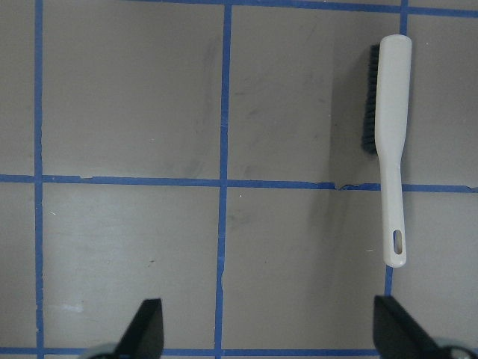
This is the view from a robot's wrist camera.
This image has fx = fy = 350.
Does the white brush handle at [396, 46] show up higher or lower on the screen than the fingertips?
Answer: The white brush handle at [396, 46] is higher in the photo.
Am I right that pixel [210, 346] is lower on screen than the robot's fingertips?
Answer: Yes.
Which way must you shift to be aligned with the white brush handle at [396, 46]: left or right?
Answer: Pretty sure it's right.
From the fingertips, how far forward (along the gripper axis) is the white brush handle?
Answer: I'd say 0.273 meters.
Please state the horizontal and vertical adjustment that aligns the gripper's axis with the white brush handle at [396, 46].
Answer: You'd move 0.175 meters to the right and 0.194 meters up.
